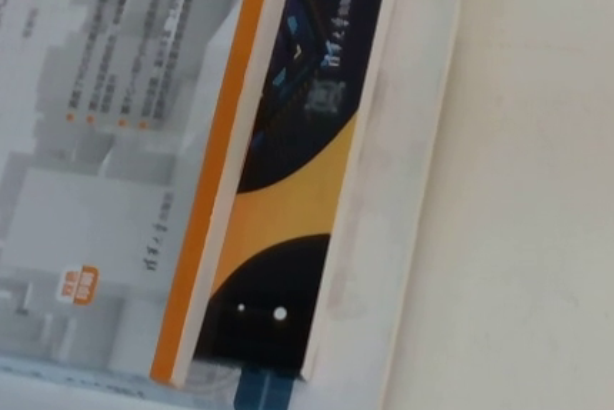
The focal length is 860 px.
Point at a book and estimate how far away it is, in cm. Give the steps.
Position in the image: (262, 325)
Edge pixels: (250, 144), (354, 170)
Apparent span = √((354 − 250)² + (170 − 144)²) = 107 px
Actual span ≈ 4.1 cm
Distance = focal length × actual span ÷ apparent span = 860 × 4.1 ÷ 107 = 33.0 cm
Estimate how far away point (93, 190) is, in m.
0.319
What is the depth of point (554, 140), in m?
0.355
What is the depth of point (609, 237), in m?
0.339
